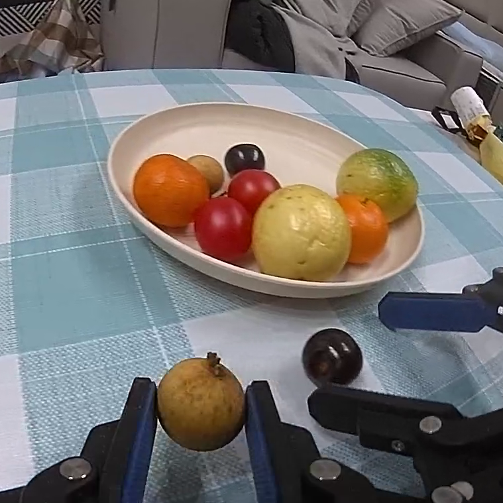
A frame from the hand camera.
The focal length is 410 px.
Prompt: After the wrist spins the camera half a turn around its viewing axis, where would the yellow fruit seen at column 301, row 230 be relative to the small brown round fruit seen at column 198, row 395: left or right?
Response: Left.

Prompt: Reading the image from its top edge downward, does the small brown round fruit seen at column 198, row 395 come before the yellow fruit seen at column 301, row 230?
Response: No.

